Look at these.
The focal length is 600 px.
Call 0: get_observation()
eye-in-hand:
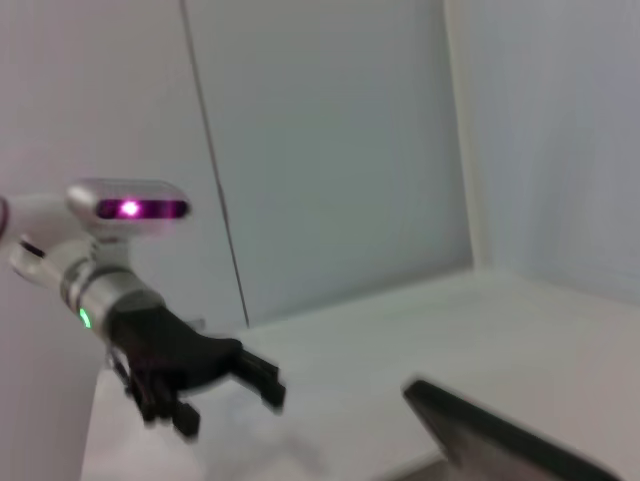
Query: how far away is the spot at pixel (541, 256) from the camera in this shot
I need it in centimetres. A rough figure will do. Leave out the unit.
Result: 80
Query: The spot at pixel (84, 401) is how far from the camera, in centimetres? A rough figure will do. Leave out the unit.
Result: 77
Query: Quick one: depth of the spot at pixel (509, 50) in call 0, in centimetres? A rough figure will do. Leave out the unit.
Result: 75
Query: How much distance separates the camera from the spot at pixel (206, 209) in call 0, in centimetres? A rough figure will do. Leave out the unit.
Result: 78
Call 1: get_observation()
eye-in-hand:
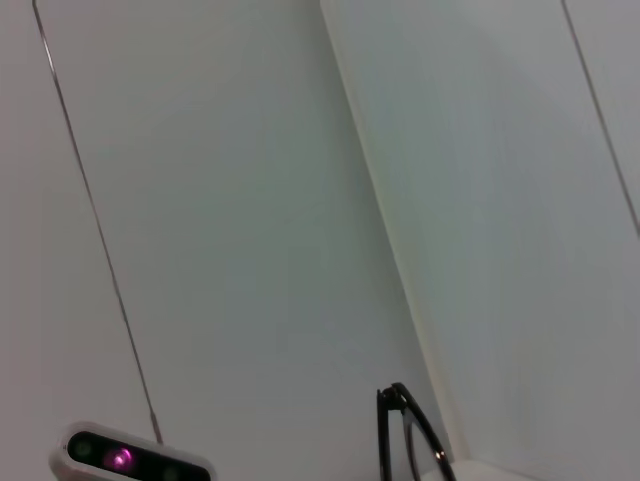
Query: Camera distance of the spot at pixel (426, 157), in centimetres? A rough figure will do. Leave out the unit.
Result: 71
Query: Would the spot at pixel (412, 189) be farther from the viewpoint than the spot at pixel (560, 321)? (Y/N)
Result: Y.
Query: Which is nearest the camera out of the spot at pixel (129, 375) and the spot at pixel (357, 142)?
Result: spot at pixel (129, 375)
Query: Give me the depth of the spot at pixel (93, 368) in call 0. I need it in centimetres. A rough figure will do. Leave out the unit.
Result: 77
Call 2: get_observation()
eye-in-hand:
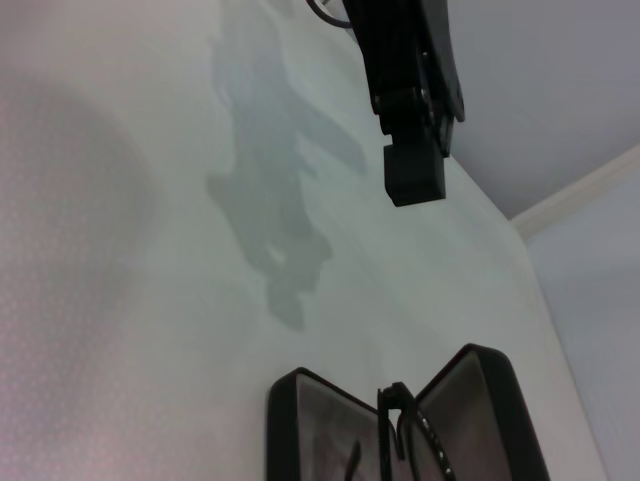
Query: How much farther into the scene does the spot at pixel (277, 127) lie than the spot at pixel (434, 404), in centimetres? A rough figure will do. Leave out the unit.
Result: 13
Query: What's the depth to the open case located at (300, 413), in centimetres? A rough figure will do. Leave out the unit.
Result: 23
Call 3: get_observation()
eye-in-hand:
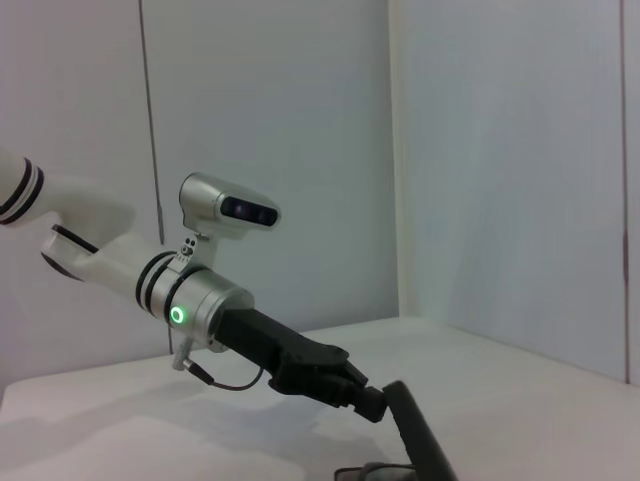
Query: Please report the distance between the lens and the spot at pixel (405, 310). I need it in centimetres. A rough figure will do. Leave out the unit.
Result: 95
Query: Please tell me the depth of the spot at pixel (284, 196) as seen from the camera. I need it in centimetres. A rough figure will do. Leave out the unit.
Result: 85
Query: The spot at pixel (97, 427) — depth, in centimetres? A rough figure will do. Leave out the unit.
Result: 59
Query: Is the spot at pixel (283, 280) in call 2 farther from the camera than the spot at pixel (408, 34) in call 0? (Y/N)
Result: N.
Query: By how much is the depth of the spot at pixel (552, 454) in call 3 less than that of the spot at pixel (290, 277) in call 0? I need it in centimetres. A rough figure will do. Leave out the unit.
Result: 35
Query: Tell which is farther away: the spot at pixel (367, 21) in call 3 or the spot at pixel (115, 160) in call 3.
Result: spot at pixel (367, 21) in call 3
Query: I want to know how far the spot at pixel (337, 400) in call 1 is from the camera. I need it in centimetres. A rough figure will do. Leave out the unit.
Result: 78
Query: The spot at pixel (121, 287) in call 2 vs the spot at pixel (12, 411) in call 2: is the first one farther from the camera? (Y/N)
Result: Y.
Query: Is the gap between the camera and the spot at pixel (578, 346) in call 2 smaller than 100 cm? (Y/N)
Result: Y.
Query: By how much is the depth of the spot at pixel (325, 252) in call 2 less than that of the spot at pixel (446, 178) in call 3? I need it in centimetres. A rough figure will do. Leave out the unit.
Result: 48
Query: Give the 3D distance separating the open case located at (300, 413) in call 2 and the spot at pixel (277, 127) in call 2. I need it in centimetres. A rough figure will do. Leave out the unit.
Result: 21
